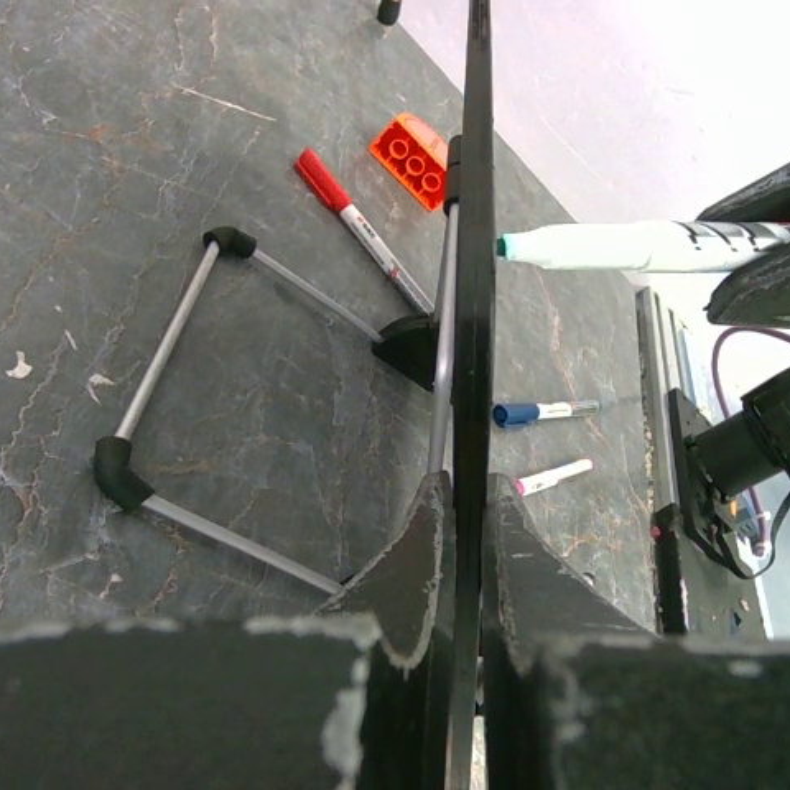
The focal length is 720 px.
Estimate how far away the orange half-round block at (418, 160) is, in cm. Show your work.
Real span: about 4.3 cm
Edges: (398, 181), (440, 139)
Apparent span = sqrt((440 - 398)^2 + (181 - 139)^2) = 59 px
Distance from the camera = focal length * real span / apparent span = 720 * 4.3 / 59 = 52.5 cm
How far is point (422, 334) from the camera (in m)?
0.385
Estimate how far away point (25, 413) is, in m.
0.222
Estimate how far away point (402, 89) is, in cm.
61.2
